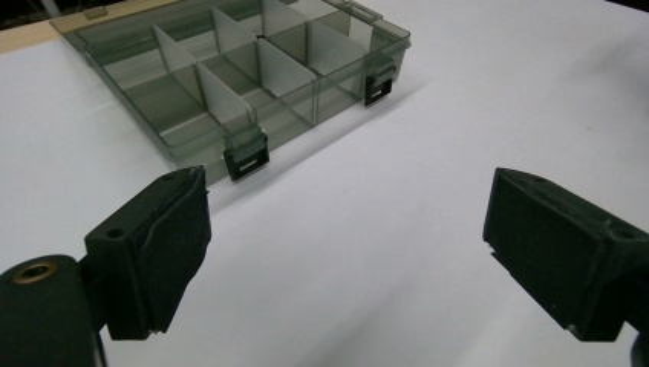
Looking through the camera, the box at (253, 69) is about 248 millimeters away.
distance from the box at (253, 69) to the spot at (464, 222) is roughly 182 millimeters
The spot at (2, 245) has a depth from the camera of 169 millimeters.
